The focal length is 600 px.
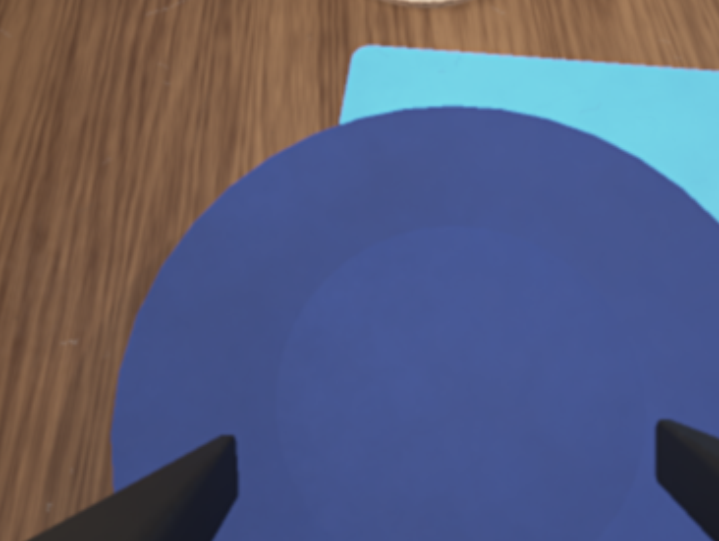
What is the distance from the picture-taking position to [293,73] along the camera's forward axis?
0.986 feet

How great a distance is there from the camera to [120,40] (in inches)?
12.53

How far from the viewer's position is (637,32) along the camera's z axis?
0.979 ft

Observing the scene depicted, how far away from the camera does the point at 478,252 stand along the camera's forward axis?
243 mm

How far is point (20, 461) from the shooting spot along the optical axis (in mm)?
226

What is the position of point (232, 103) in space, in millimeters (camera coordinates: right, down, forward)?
(-60, -81, 295)

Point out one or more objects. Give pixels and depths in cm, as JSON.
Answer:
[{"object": "plate", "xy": [454, 359], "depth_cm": 22.4}]

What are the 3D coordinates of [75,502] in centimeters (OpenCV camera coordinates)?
(-9.8, 8.0, 21.8)

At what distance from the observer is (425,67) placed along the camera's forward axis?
295 millimetres

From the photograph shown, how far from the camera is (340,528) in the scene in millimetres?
202

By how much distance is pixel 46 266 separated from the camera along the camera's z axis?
0.858 feet

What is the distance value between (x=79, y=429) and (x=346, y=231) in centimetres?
12.3

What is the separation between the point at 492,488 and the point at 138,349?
132 millimetres
